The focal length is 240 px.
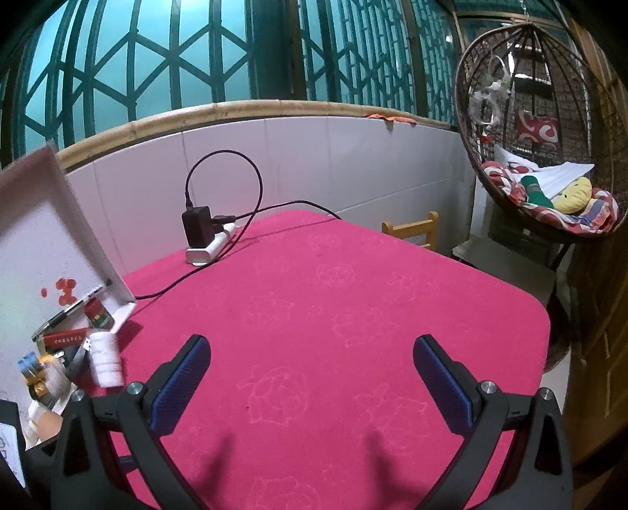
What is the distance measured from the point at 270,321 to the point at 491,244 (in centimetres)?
148.8

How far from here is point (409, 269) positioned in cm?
32.6

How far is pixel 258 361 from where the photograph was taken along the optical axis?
22.2cm

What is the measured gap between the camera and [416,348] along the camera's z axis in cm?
10.6

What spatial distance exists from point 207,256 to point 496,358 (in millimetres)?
439

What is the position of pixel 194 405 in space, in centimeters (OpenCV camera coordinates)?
(-10.8, 12.9, 17.6)

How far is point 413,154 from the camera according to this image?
909 millimetres

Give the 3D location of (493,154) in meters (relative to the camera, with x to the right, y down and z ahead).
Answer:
(0.980, -0.596, 0.929)

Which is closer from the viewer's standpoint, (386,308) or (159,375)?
(159,375)

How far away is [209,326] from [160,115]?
456 millimetres

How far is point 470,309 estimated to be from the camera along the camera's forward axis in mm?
238

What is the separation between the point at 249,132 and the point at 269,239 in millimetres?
257

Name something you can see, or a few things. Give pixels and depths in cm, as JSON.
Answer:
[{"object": "power strip", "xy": [210, 246], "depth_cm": 40.0}, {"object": "tiled wall", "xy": [314, 157], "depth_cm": 60.8}]

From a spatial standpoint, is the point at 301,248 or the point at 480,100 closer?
the point at 301,248

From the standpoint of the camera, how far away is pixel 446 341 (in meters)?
0.210

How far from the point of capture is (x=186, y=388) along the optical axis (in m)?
0.079

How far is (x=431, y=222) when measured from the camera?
0.779m

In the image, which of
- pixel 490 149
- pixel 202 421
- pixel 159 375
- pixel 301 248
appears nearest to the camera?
pixel 159 375
